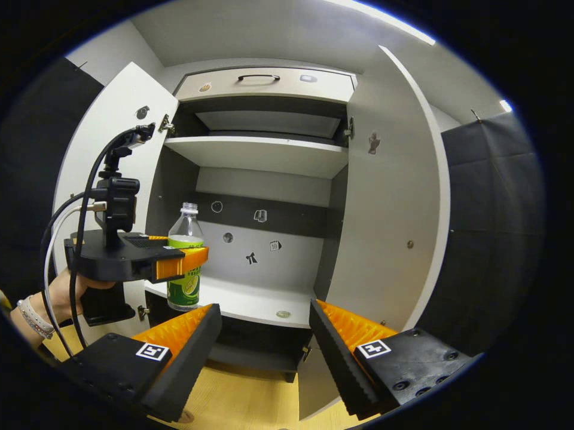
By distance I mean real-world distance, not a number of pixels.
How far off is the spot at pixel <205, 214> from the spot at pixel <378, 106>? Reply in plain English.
approx 634 mm
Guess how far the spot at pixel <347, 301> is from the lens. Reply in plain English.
I'd say 274 mm.
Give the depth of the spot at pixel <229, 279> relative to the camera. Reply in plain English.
I'd estimate 604 mm.
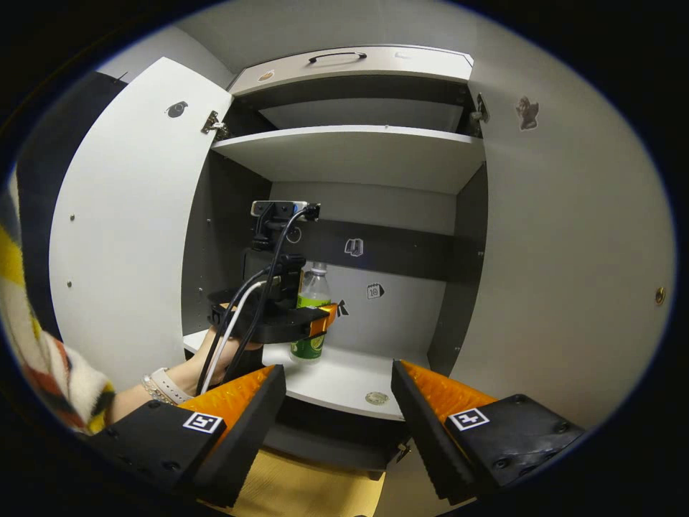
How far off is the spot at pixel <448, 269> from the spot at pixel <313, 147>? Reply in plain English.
approx 396 mm
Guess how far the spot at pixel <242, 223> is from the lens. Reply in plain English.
I'd say 515 mm.
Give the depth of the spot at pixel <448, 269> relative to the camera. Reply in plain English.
I'd estimate 474 mm.
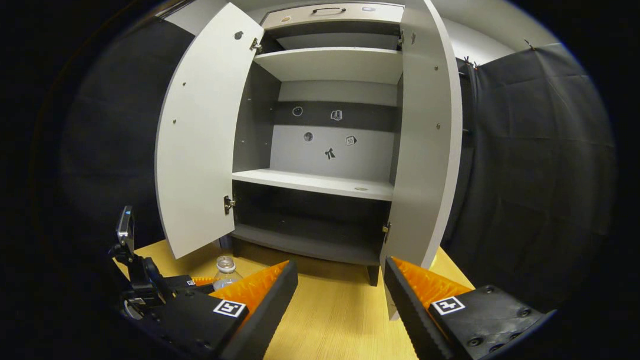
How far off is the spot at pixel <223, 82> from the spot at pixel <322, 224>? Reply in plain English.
approx 674 mm
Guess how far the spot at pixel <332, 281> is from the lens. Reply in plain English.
I'd say 555 mm.
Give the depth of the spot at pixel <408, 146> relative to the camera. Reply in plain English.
I'd estimate 355 mm.
